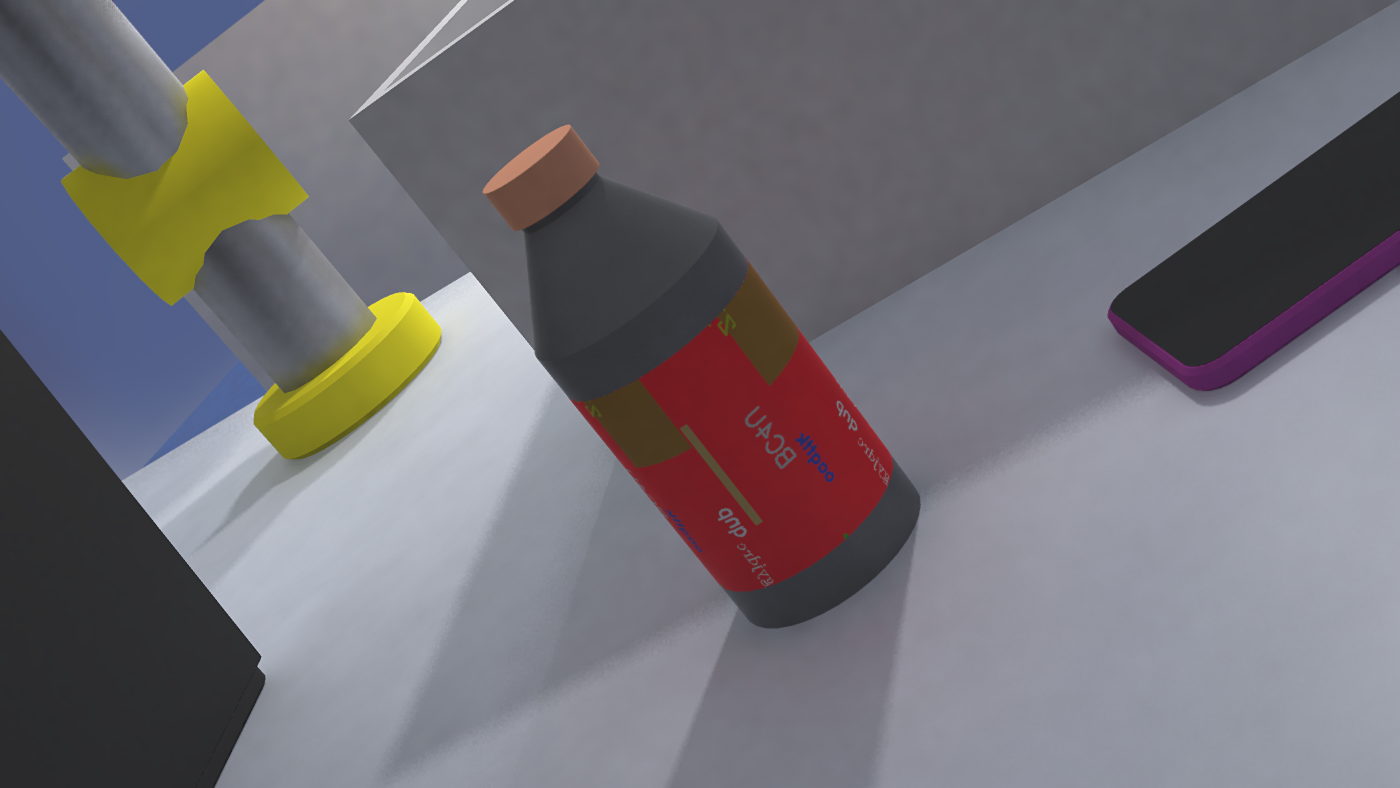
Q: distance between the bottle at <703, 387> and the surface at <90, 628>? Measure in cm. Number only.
31.7
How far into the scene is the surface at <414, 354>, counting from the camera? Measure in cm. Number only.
103.0
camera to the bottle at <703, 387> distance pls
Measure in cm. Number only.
45.4
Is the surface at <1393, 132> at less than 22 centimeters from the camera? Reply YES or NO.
NO
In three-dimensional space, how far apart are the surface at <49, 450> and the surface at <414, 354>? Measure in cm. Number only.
36.7
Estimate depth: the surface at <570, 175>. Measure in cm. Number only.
45.1
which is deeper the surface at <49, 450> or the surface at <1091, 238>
surface at <49, 450>
